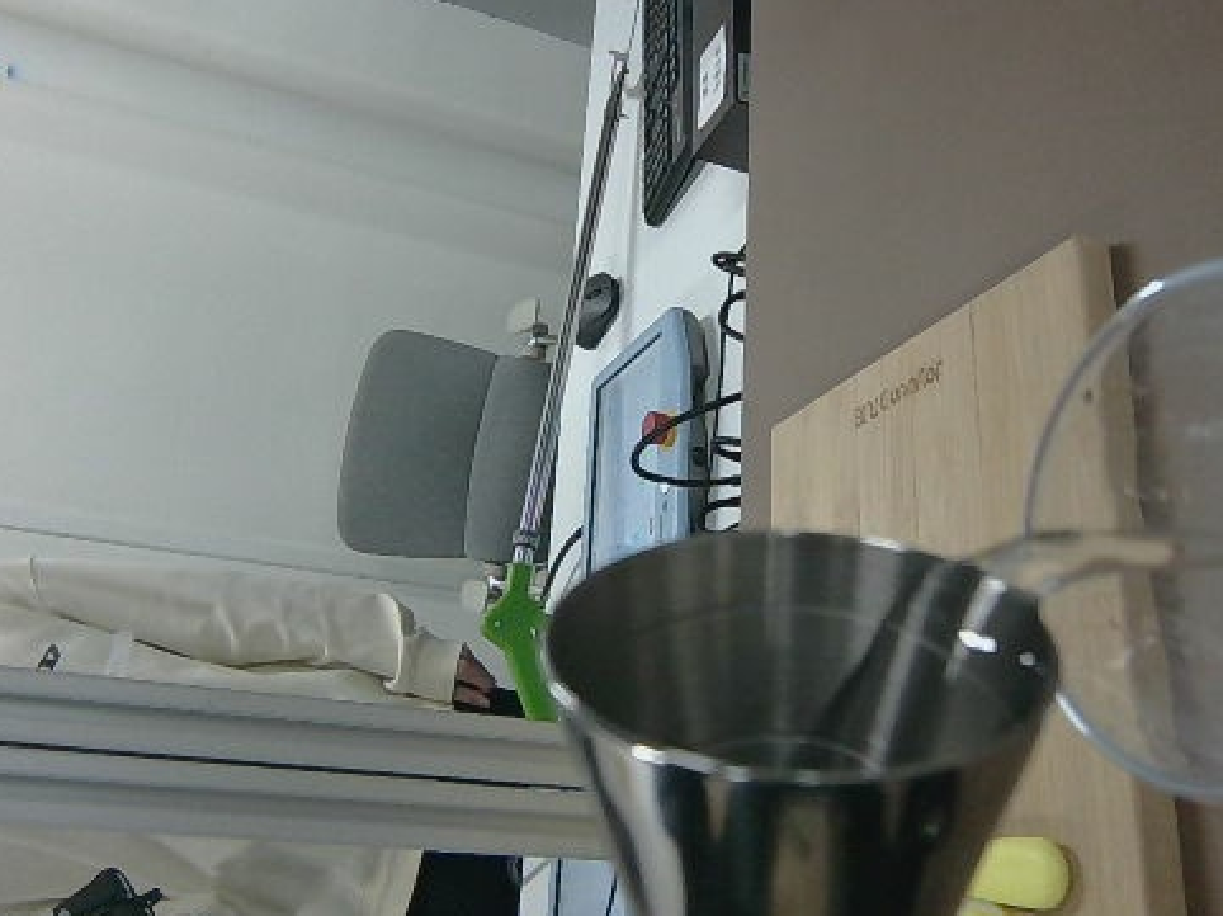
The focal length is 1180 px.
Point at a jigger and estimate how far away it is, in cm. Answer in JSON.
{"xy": [825, 830], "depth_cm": 16.6}
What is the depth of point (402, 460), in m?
2.280
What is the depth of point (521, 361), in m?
2.333
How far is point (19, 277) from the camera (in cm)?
242.1
